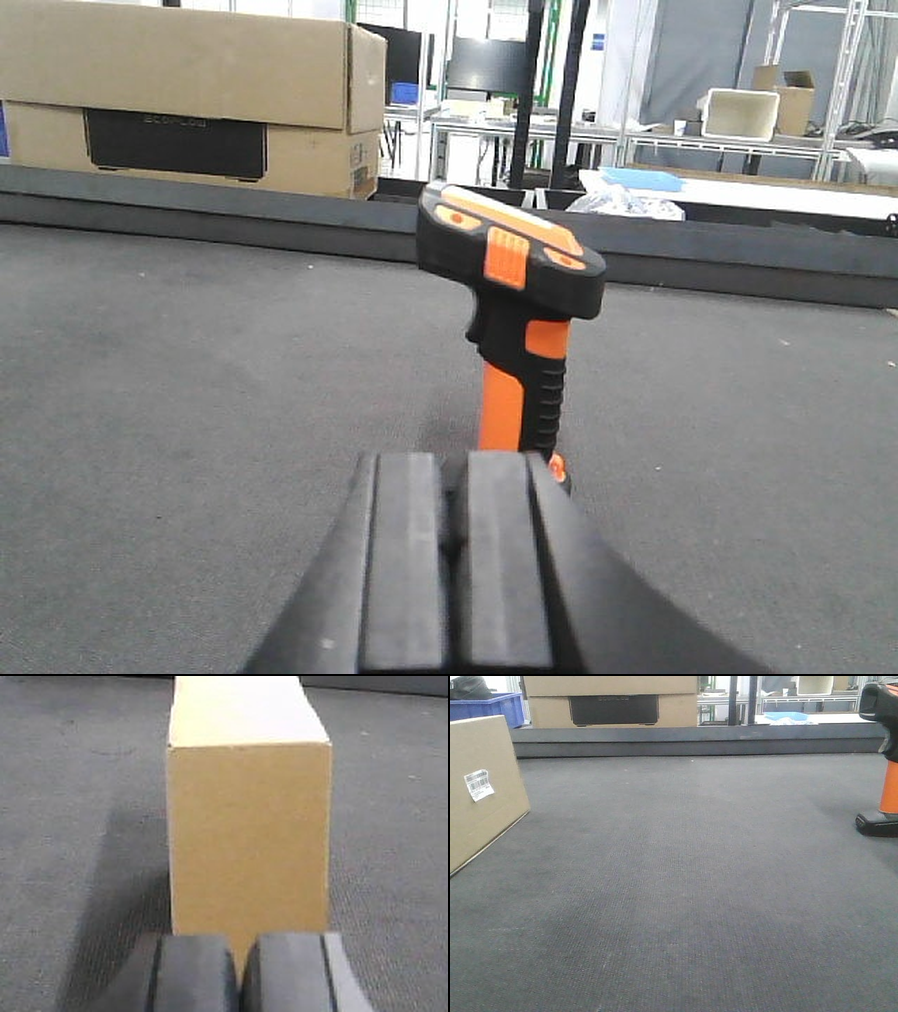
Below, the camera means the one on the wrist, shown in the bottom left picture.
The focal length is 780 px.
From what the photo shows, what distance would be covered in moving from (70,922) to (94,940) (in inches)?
0.86

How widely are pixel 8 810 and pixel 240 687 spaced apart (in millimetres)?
306

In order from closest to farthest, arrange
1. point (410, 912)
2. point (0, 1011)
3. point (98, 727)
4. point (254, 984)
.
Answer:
point (254, 984) < point (0, 1011) < point (410, 912) < point (98, 727)

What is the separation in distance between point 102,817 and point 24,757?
0.144 meters

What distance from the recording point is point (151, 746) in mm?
713

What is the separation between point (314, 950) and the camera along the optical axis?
0.105m

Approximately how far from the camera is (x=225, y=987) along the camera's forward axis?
9.8cm

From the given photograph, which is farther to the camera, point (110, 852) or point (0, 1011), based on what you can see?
point (110, 852)

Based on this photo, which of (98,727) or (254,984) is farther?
(98,727)

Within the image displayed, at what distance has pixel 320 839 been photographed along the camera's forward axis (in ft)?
0.855

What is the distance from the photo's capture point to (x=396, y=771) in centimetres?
70.0

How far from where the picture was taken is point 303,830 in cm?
25.8

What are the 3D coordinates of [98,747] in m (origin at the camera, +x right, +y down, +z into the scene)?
(-0.112, -0.086, 0.698)

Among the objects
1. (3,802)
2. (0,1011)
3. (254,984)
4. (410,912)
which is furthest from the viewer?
(3,802)

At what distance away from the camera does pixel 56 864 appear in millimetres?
495

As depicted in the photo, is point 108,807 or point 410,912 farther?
point 108,807

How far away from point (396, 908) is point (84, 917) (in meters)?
0.187

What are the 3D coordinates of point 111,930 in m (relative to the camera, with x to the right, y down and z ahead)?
(-0.060, 0.046, 0.429)

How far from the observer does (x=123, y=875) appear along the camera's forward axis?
1.602 ft

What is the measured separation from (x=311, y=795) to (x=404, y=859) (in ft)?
1.005

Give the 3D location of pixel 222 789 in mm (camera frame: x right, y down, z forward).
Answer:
(0, -17, 250)

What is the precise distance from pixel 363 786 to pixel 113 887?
274 mm

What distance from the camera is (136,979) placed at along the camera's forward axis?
10.1cm
